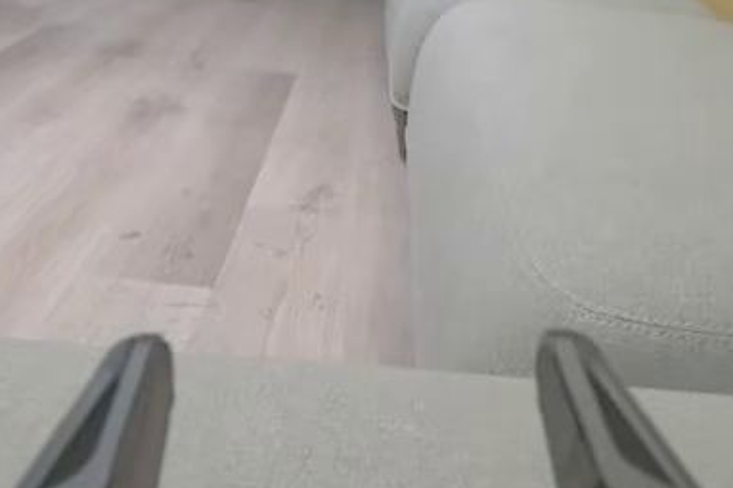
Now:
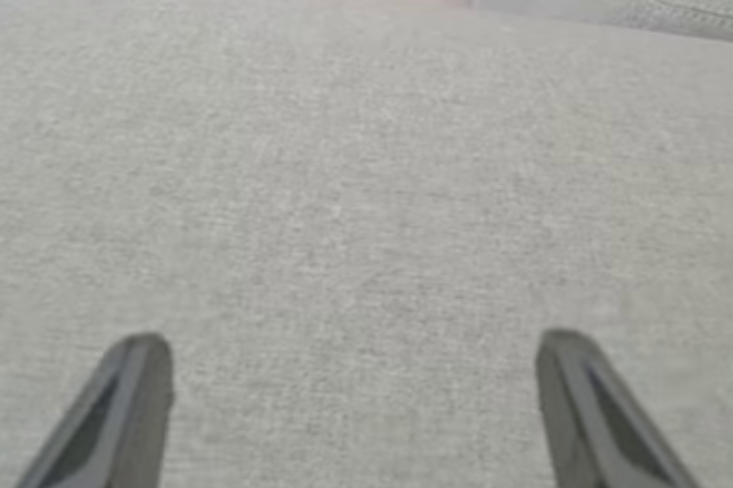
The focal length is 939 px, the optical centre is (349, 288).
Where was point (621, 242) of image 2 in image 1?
out of view
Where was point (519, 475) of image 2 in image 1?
out of view
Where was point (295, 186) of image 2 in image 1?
out of view
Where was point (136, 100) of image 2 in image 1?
out of view
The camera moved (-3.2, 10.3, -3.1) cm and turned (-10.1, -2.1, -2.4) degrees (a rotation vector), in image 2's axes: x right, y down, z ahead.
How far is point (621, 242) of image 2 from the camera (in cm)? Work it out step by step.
In image 1: out of view, so can't triangulate
Depth by eye ≈ 25.0 cm
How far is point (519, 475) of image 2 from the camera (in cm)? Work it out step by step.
In image 1: out of view, so can't triangulate
Depth by eye ≈ 18.5 cm
